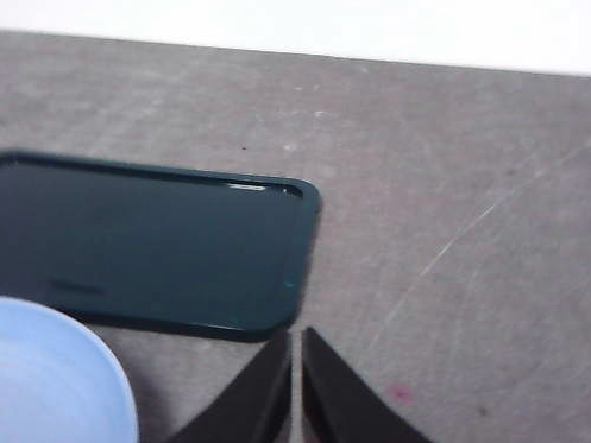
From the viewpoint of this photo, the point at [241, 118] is 52.6 centimeters away.
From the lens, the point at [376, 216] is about 38.7 centimeters away.
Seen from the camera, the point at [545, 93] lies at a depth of 62.3 centimeters.
